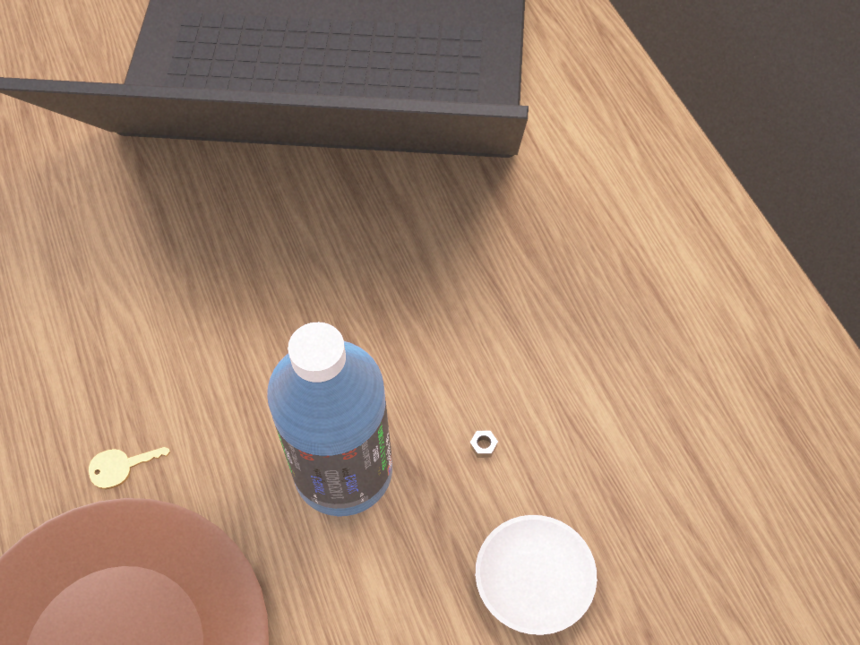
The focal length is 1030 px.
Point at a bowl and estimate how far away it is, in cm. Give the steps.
Pixel: (536, 574)
Edges: (476, 575), (596, 575)
Span in pixels = 596 − 476 = 120 px
Real span ≈ 7.6 cm
Distance from the camera = focal length × real span ÷ span in pixels = 1030 × 7.6 ÷ 120 = 65.2 cm
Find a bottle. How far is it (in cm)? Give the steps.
Pixel: (331, 421)
Edges: (278, 436), (385, 400)
Span in pixels = √((385 − 278)² + (436 − 400)²) = 113 px
Real span ≈ 6.5 cm
Distance from the camera = focal length × real span ÷ span in pixels = 1030 × 6.5 ÷ 113 = 59.2 cm
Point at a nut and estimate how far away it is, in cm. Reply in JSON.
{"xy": [486, 437], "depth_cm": 70.5}
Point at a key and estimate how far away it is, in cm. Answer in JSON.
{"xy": [118, 466], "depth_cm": 70.0}
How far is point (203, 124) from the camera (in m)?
0.756
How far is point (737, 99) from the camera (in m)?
1.014
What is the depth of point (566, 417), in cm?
71.8
